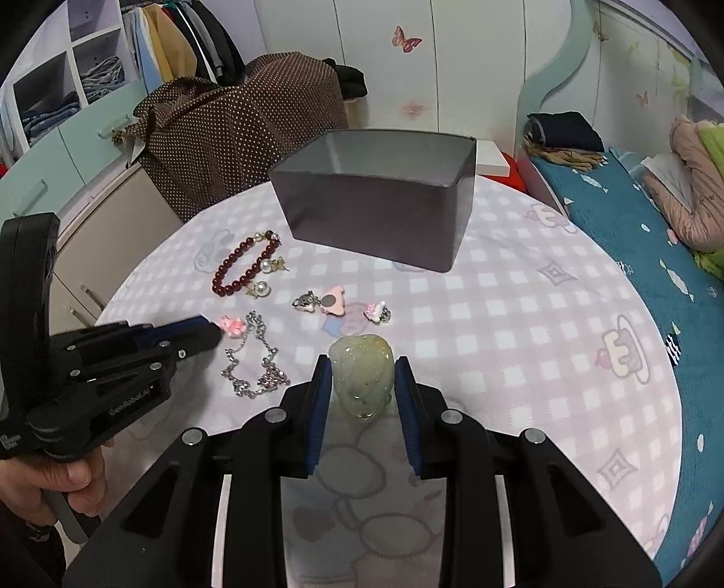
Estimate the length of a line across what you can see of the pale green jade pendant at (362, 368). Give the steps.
Physical size ≈ 4.0 cm
Edges: (357, 335), (371, 419)
Size in pixels = sqrt((371 - 357)^2 + (419 - 335)^2) = 85 px
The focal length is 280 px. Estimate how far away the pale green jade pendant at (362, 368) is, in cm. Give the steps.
Distance = focal length * physical size / size in pixels = 280 * 4.0 / 85 = 13.2 cm
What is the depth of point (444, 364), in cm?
14.7
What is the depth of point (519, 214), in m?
0.218
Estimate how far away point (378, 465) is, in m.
0.118
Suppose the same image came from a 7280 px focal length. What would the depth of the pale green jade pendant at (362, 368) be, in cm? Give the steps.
Distance = focal length * physical size / size in pixels = 7280 * 4.0 / 85 = 342.6 cm
